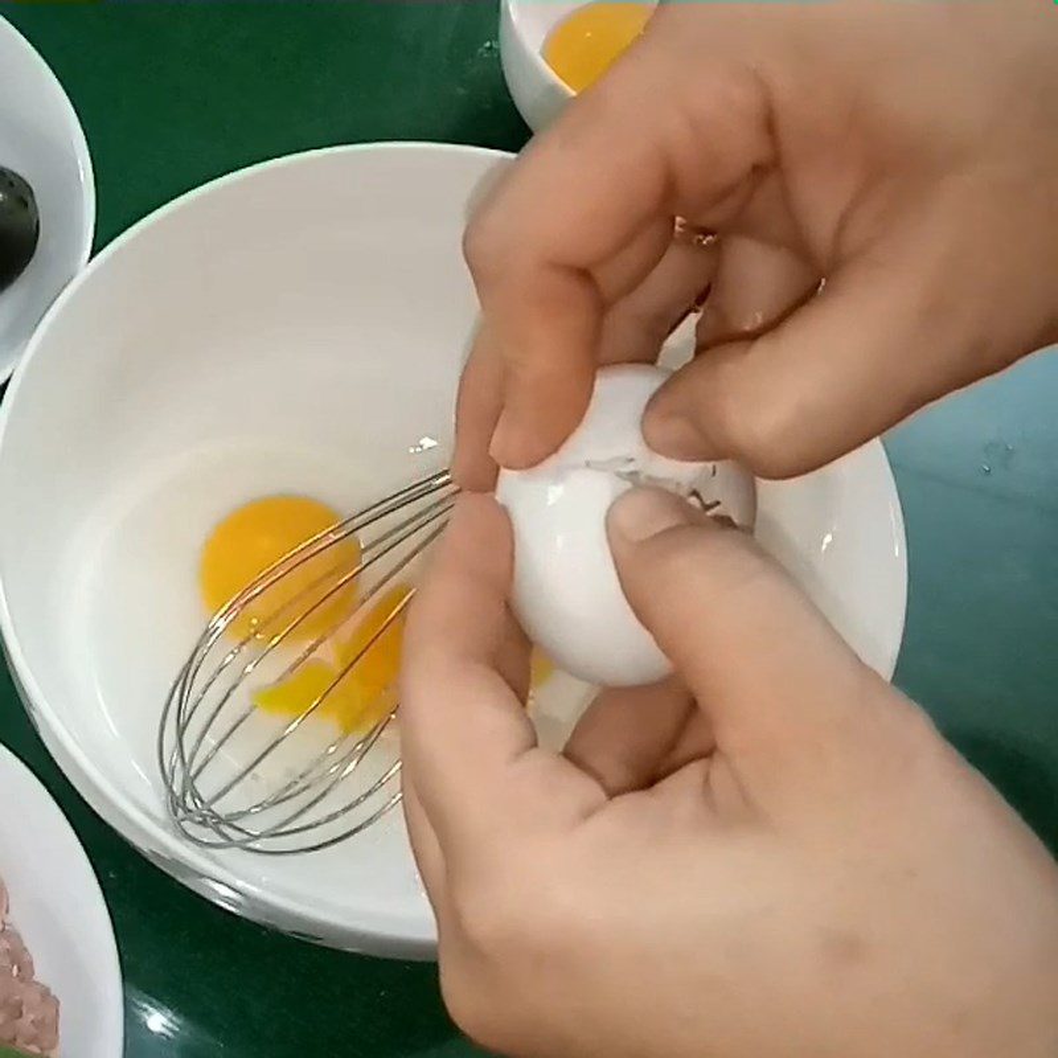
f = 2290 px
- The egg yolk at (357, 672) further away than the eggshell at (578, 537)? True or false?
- True.
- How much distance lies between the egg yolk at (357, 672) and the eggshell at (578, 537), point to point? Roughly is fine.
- ~105 millimeters.
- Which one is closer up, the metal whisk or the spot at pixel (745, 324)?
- The spot at pixel (745, 324).
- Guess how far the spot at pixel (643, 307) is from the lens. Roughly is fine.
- ~445 millimeters.
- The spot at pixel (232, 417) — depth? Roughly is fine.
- ~528 millimeters.
